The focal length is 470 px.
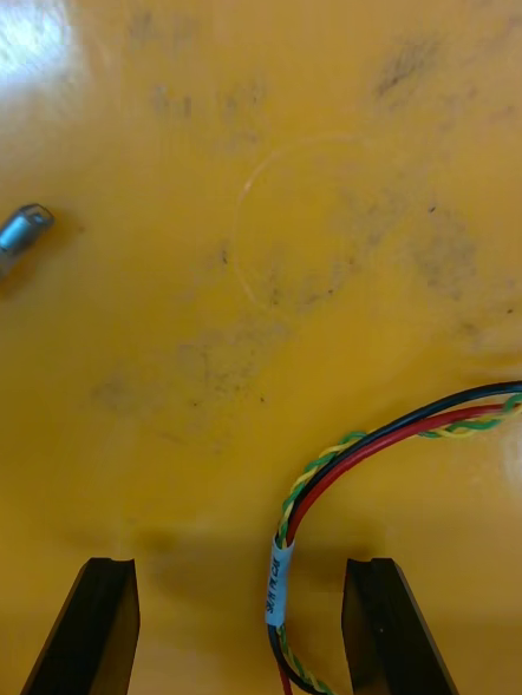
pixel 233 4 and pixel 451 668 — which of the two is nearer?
pixel 233 4

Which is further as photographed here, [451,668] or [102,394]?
[451,668]

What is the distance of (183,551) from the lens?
10.8cm

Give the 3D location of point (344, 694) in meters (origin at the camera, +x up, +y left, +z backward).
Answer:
(-0.092, -0.022, -0.123)

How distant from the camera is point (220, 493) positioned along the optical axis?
3.95 inches

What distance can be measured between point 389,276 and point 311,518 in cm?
5.5

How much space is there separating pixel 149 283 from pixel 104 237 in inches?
0.43

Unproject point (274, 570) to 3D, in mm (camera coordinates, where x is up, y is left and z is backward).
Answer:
(-50, -3, -104)

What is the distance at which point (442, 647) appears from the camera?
4.50 inches

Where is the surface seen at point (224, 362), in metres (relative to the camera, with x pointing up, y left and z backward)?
(-0.003, 0.007, -0.088)

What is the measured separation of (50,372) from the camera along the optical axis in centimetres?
9.1

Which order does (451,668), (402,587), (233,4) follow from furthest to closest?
(451,668), (402,587), (233,4)

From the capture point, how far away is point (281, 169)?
7.4cm

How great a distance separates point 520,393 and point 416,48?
0.060 meters

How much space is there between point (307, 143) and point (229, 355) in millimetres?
39

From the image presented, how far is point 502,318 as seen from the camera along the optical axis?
0.081 m

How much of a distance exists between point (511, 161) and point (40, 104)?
0.243 ft

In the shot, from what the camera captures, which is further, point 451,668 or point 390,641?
point 451,668

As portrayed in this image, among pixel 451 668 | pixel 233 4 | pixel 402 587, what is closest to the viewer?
pixel 233 4

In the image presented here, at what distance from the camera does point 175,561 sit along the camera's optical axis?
0.109m

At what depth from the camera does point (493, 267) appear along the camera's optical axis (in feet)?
0.256

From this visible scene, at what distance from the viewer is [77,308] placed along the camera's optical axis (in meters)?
0.086

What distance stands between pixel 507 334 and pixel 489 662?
8.7cm
